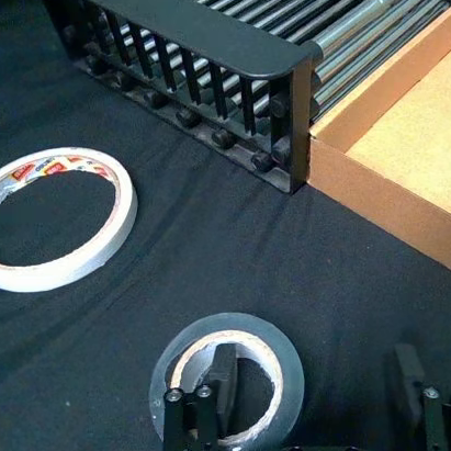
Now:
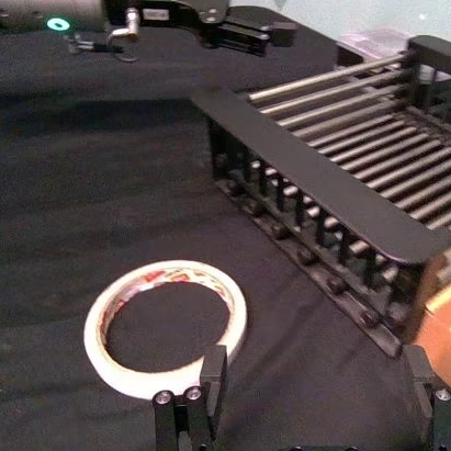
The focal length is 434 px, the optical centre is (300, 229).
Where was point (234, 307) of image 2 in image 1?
[119, 184]
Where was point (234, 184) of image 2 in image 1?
[93, 60]
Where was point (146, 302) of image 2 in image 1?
[21, 201]
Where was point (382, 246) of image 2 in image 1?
[240, 66]
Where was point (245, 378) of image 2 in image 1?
[144, 246]
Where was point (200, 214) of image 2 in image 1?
[63, 100]
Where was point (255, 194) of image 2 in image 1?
[118, 65]
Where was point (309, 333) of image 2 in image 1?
[204, 191]
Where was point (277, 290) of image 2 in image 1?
[163, 158]
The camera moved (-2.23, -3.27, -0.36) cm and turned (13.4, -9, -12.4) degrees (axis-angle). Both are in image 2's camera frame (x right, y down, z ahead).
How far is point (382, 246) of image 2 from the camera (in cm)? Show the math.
In image 1: (240, 66)
Lens distortion: small
Corrected for the turn = (240, 66) rotated by (-13.4, 9, 12.4) degrees = (333, 173)
Shift in y = 173 − 246 = -73 px
Pixels from centre = 173 − 229 = -56 px
Depth = (focal length × move down − pixels from centre × move ahead) ÷ shift = (434 × (-3.27) − (-56) × (-0.36)) ÷ (-73) = (-1419.18 − 20.16) ÷ (-73) = -1439.34 ÷ (-73) = 19.7 cm
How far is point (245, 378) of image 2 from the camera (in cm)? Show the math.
In image 1: (144, 246)
Lens distortion: small
Corrected for the turn = (144, 246) rotated by (-13.4, 9, 12.4) degrees = (203, 320)
Shift in y = 320 − 378 = -58 px
Pixels from centre = 320 − 229 = 91 px
Depth = (focal length × move down − pixels from centre × move ahead) ÷ shift = (434 × (-3.27) − 91 × (-0.36)) ÷ (-58) = (-1419.18 − (-32.76)) ÷ (-58) = -1386.42 ÷ (-58) = 23.9 cm
